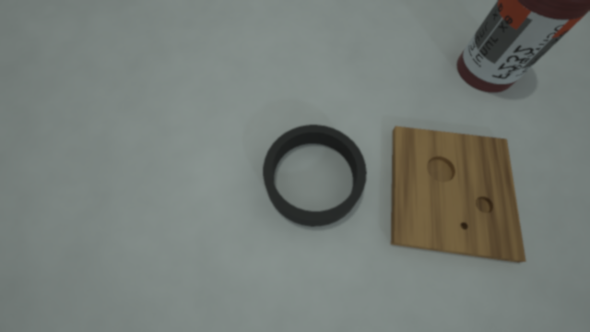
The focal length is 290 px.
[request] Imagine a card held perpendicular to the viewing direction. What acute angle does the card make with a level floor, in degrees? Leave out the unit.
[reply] 23
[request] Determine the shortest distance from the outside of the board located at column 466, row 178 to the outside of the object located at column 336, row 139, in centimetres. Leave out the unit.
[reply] 3
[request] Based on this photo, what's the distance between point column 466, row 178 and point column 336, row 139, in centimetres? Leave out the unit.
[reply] 12
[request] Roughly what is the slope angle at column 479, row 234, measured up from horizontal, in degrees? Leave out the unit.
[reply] 0
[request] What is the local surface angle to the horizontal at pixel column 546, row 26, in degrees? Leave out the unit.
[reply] 90
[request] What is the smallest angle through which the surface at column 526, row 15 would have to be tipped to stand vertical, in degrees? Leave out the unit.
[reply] 0
